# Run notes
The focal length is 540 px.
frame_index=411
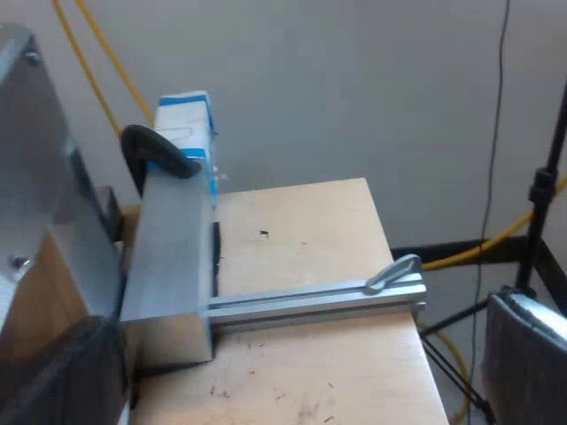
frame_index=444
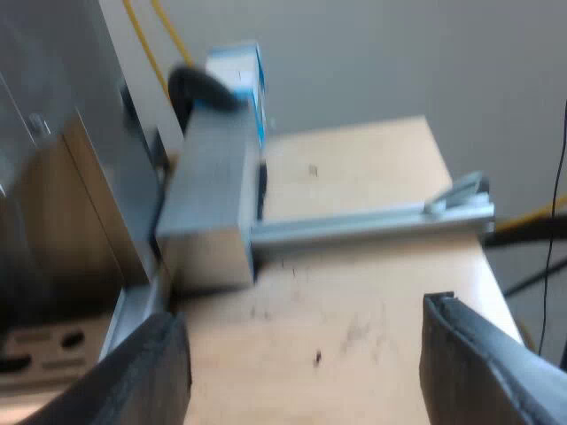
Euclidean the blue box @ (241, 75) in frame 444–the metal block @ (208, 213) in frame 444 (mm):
310
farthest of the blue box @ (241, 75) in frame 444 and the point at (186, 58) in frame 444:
point at (186, 58) in frame 444
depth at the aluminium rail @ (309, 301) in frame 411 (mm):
596
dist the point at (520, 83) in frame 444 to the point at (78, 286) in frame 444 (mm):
1111
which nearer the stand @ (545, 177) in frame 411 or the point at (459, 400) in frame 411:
stand @ (545, 177) in frame 411
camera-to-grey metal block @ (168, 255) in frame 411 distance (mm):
591
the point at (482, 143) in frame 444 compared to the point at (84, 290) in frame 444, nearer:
point at (84, 290) in frame 444
